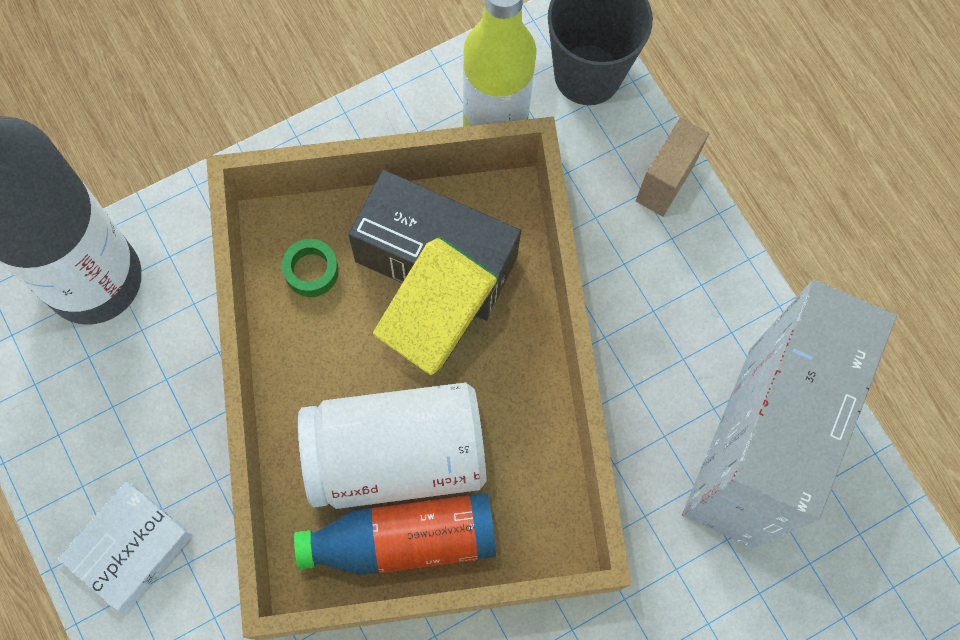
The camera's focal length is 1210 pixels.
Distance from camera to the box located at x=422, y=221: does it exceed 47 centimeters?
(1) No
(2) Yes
2

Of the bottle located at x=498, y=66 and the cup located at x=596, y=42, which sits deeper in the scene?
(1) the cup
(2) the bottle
1

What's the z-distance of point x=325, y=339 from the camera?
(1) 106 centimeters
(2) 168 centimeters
1

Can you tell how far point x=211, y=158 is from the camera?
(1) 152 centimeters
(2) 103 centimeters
2

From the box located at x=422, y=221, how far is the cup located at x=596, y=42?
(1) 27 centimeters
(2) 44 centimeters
1

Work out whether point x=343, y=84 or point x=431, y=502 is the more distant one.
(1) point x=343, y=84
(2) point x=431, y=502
1

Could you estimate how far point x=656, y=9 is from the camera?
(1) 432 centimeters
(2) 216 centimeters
2

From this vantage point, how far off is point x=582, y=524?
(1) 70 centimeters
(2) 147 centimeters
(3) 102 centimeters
3

